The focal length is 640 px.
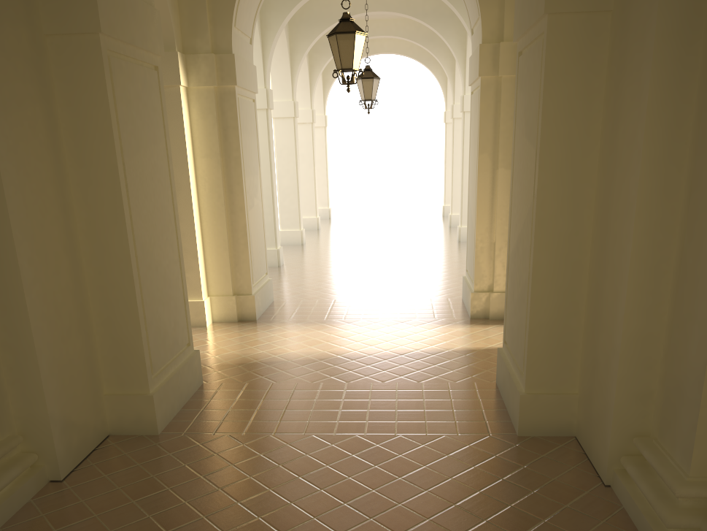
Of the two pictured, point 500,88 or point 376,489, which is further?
point 500,88

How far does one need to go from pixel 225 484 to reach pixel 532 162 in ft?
12.5

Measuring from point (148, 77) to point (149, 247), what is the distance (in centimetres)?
167

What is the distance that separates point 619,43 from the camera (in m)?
5.08

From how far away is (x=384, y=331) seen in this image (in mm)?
9655

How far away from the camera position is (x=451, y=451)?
5.60 metres

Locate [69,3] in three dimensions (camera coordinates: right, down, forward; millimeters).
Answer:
(-2278, -2069, 5557)

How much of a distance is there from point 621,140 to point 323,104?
2232cm

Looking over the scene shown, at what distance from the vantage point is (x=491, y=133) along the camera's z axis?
9876 millimetres

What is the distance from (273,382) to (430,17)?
44.9 ft

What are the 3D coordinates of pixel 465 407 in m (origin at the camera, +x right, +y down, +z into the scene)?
(1.19, 1.49, 6.63)

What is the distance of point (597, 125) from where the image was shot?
5.44 metres

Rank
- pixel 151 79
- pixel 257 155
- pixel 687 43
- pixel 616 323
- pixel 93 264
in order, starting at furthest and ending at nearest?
1. pixel 257 155
2. pixel 151 79
3. pixel 93 264
4. pixel 616 323
5. pixel 687 43

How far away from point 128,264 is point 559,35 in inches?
162

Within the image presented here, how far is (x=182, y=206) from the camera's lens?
32.8 ft

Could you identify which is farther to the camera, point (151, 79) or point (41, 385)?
point (151, 79)

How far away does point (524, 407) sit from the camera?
5831mm

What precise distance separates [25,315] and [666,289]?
484cm

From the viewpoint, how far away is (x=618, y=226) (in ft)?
16.1

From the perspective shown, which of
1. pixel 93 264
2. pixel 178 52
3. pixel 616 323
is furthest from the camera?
pixel 178 52

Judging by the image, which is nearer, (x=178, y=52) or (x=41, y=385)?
(x=41, y=385)

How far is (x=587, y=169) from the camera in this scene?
5.50 meters

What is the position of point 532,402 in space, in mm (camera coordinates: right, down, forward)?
(1667, 1269, 5818)
